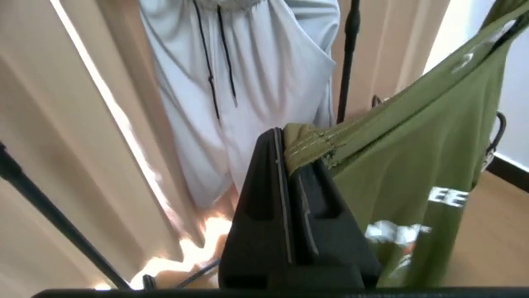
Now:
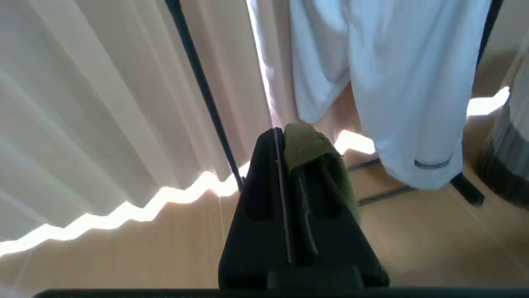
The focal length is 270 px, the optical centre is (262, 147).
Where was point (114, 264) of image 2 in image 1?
out of view
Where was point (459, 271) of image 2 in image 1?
out of view
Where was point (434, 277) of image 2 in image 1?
out of view
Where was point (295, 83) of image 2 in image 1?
[186, 178]
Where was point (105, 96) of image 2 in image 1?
out of view
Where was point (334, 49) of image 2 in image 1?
[217, 158]
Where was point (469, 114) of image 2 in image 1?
hidden
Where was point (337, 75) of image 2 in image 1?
[226, 174]
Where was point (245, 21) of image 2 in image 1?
[117, 139]
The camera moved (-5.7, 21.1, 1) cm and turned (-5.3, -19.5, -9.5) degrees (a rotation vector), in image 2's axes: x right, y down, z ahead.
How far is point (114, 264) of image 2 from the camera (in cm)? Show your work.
Same point in image 1: out of view, so can't triangulate
Depth ≈ 100.5 cm
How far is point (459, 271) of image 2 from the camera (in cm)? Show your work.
Same point in image 1: out of view, so can't triangulate
Depth ≈ 75.4 cm
